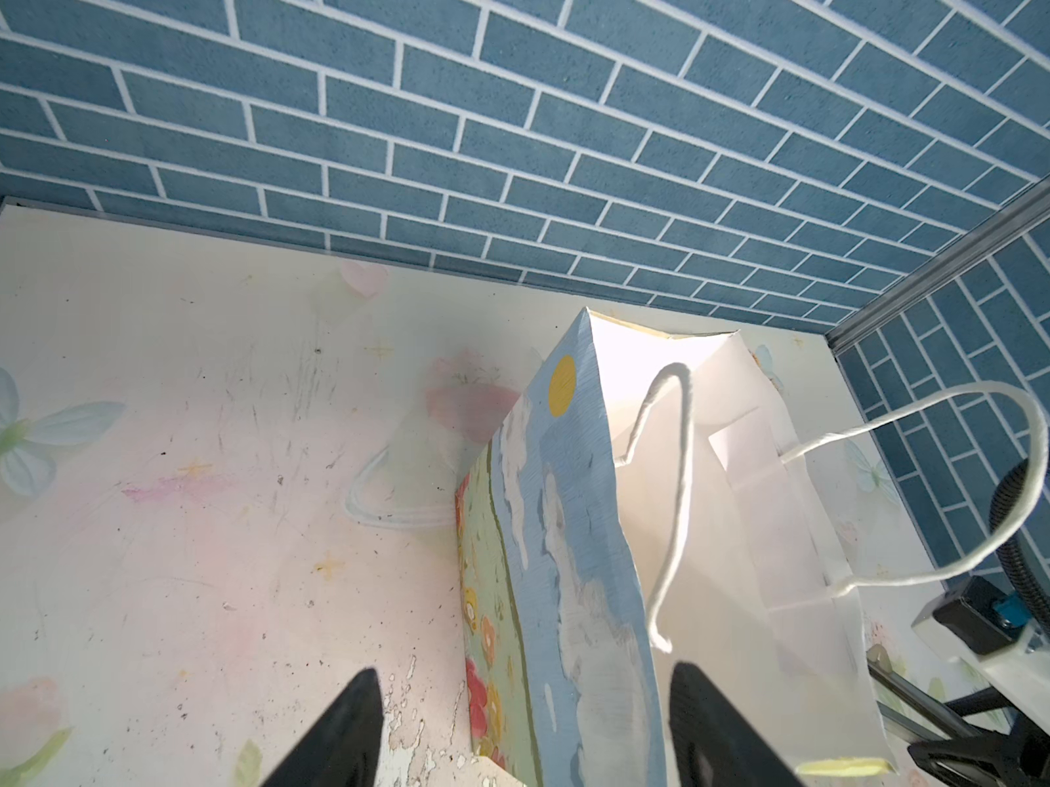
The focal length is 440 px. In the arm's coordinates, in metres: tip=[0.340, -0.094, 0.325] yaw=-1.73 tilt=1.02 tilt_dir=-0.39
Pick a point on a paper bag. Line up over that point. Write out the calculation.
Paper bag: at (565, 523)
Where the gripper would land: (380, 693)
Gap right in the picture: about 0.044 m
Gap up in the picture: about 0.057 m
Picture right, in the arm's axes = (cos(yaw), sin(yaw)) = (cos(-1.73), sin(-1.73)) = (-0.159, -0.987)
Picture up, in the arm's axes = (-sin(yaw), cos(yaw)) = (0.987, -0.159)
Move = gap right * picture right + gap up * picture up = 0.044 * (-0.159, -0.987) + 0.057 * (0.987, -0.159) = (0.049, -0.052) m
New position = tip + move = (0.340, -0.094) + (0.049, -0.052) = (0.389, -0.146) m
Distance to move = sqrt(0.049^2 + (-0.052)^2) = 0.071 m
Lined up to begin with (within 0.02 m)? 0.071 >= 0.02, so no
